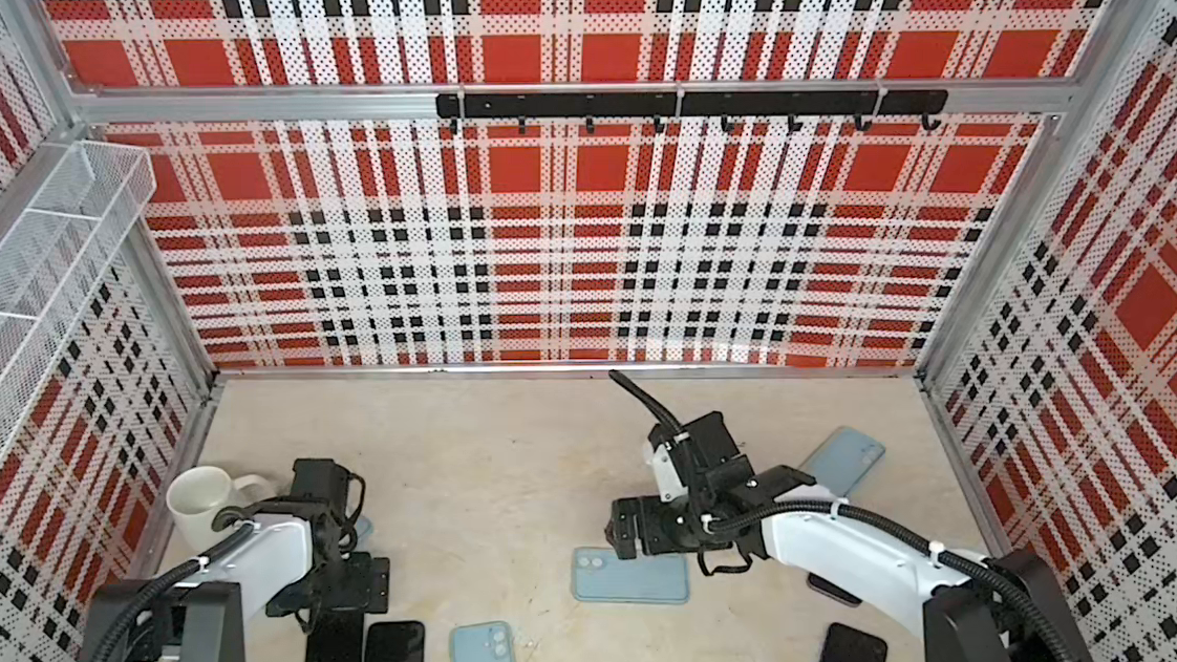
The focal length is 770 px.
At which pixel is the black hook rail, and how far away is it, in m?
(858, 106), 0.897 m
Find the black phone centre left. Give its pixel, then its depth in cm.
(394, 650), 92.9 cm
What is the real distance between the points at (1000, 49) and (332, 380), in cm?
101.6
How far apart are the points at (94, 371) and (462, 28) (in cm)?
62.4
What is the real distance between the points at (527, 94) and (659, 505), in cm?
49.7
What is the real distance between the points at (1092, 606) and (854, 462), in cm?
33.1
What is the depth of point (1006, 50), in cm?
88.0
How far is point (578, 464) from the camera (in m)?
1.13
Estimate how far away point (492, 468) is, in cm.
111.6
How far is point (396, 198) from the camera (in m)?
1.04
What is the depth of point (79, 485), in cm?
95.5
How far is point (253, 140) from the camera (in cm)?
96.4
